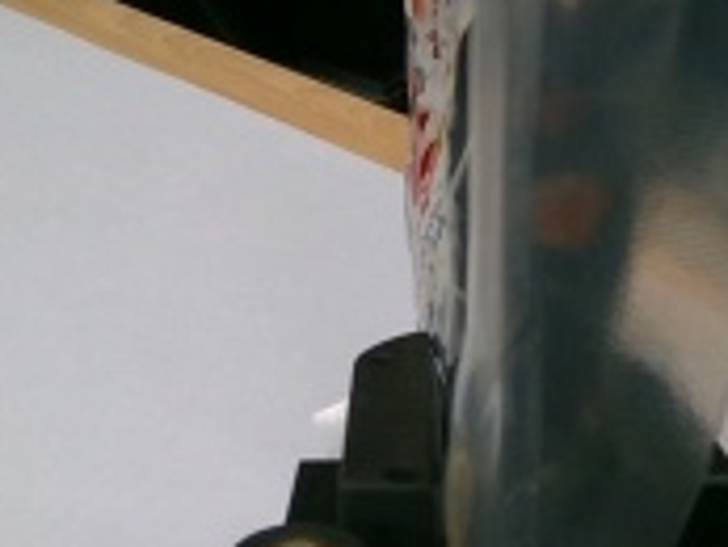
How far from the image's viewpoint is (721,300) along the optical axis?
5.9 cm

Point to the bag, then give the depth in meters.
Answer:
(608,216), 0.055 meters

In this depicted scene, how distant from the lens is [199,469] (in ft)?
1.136

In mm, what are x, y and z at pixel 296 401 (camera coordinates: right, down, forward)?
(-27, 53, 373)

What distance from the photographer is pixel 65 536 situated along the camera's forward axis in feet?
1.066

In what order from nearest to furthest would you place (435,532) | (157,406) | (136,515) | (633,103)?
(633,103), (435,532), (136,515), (157,406)

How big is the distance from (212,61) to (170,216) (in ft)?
0.605

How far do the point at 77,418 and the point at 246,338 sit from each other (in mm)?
77

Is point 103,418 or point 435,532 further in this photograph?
point 103,418

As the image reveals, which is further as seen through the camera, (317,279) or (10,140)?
(10,140)

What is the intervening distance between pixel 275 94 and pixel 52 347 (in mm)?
243

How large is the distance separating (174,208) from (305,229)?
69 millimetres

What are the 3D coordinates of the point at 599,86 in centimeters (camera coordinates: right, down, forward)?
(1.3, -1.0, 5.1)

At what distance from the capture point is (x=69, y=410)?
371 millimetres

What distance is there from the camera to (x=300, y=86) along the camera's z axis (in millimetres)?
595

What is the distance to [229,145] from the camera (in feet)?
1.696

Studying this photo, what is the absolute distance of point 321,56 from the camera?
67.47 inches

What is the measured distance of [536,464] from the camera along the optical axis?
0.205 ft
